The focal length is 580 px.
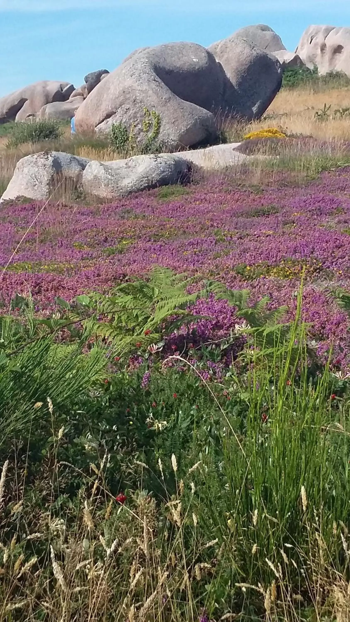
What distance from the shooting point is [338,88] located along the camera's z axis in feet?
129

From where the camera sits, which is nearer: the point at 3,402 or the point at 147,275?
the point at 3,402

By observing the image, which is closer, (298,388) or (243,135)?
(298,388)

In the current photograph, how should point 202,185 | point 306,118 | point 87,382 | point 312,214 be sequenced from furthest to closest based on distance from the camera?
point 306,118
point 202,185
point 312,214
point 87,382

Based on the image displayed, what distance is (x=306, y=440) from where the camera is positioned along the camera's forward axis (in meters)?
2.50

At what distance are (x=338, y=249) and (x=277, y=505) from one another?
6433mm

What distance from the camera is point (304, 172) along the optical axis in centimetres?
1458

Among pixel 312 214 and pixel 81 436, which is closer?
pixel 81 436

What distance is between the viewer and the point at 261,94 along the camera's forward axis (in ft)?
83.6

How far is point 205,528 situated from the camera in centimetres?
259

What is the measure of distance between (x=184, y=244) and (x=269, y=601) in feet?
24.9

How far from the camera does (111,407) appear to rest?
3.78 m

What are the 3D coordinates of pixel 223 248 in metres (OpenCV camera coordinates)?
(0.75, -0.95, 8.90)

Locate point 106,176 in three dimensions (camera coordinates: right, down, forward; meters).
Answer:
(-1.64, -3.22, 13.88)

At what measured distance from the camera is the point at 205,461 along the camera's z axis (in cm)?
310

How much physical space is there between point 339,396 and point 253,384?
1626mm

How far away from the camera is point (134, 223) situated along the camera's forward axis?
11016 millimetres

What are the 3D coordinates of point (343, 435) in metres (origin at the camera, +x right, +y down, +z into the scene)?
(0.92, 0.68, 3.17)

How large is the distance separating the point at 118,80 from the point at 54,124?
6.87m

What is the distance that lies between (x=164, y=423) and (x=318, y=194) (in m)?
9.72

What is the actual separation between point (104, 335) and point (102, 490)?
6.32 ft

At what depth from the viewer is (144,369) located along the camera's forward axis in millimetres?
4391

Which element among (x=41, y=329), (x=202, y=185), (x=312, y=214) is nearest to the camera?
(x=41, y=329)
